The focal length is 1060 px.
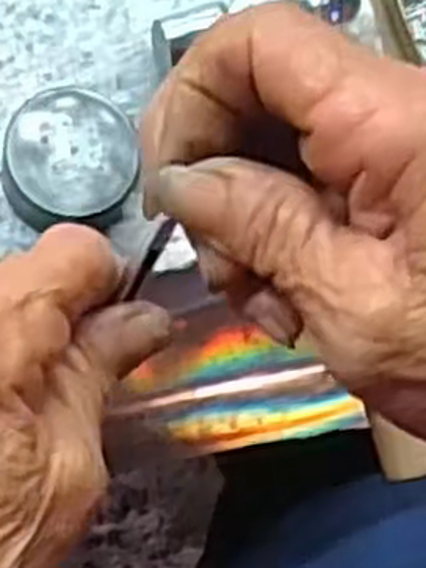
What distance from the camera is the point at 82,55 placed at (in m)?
0.331

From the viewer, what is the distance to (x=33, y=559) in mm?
215

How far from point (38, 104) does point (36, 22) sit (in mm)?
41

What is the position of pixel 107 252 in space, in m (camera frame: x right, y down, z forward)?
(-0.024, -0.007, 0.238)

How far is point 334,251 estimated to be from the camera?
21.8 centimetres

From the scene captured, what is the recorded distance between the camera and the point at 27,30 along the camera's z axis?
329 mm

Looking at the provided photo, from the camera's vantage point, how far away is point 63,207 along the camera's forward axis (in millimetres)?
298

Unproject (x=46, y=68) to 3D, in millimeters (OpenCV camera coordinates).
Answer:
(-51, -65, 328)

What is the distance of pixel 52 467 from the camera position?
21.6cm

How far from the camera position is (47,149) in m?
0.298

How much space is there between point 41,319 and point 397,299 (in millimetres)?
71

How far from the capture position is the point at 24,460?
0.209 meters

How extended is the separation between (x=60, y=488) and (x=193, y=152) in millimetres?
77

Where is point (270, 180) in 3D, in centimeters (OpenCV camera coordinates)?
(1.2, -2.1, 22.8)

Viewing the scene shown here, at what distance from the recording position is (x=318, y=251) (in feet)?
0.717
